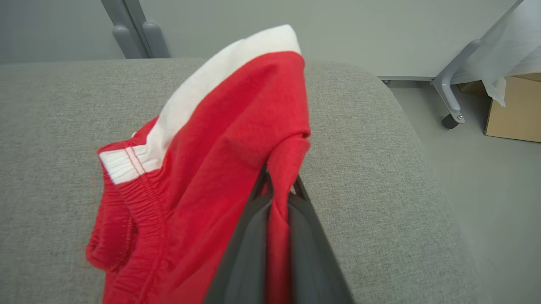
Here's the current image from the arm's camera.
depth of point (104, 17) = 42 centimetres
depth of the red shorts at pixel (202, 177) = 13 centimetres
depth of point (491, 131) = 71 centimetres
